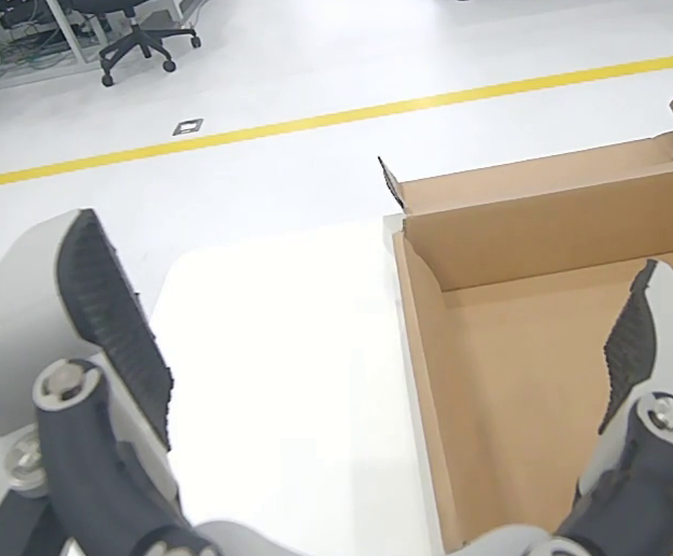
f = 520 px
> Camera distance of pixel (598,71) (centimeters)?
193.5
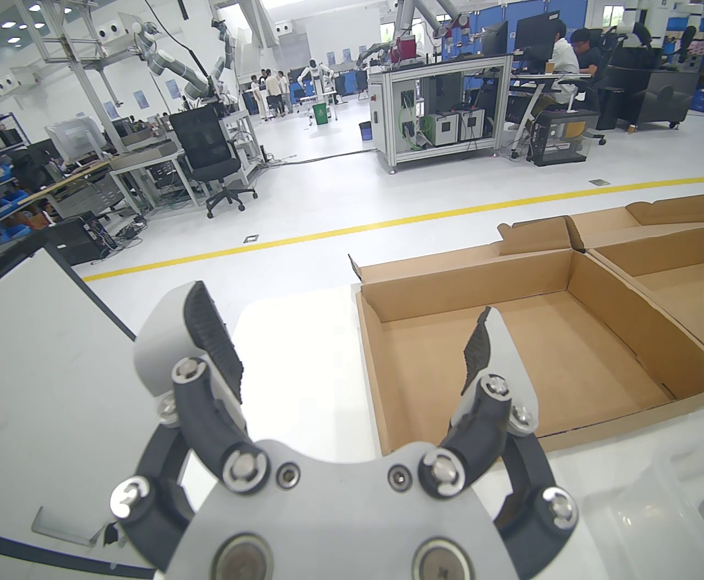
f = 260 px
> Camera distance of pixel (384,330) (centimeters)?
38.8
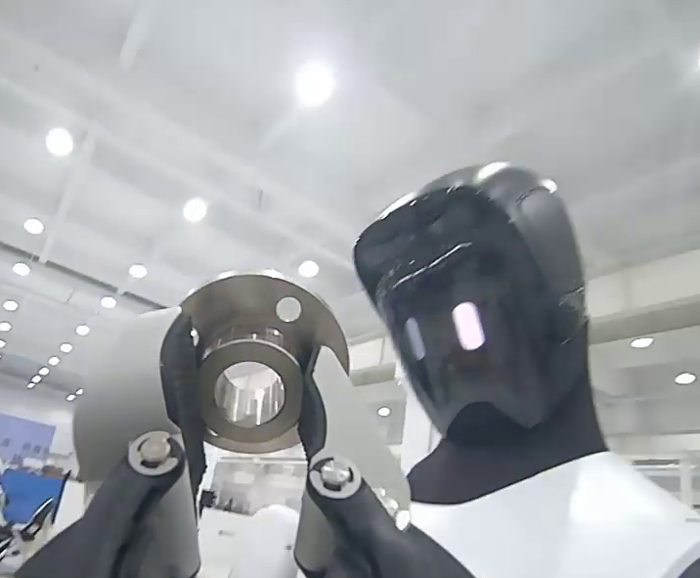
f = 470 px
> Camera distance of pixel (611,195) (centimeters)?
561.2
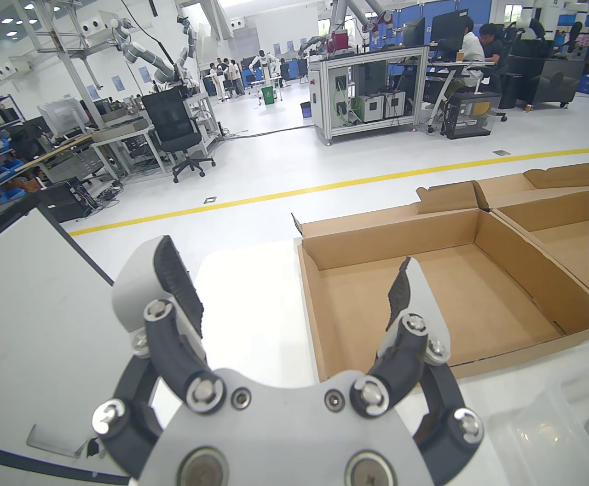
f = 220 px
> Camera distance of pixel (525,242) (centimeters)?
28.6
